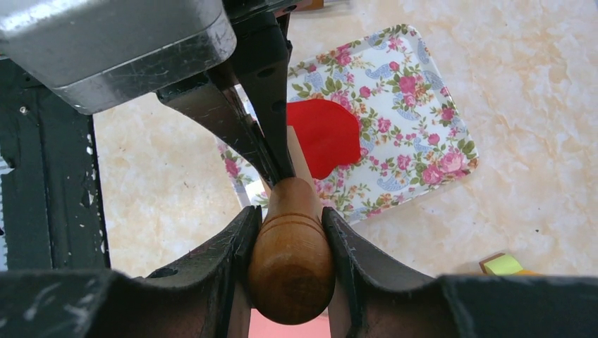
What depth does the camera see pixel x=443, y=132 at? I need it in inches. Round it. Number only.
16
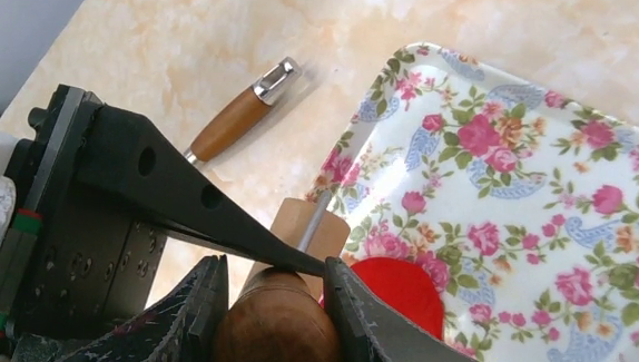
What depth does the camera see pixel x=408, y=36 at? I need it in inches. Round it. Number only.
14
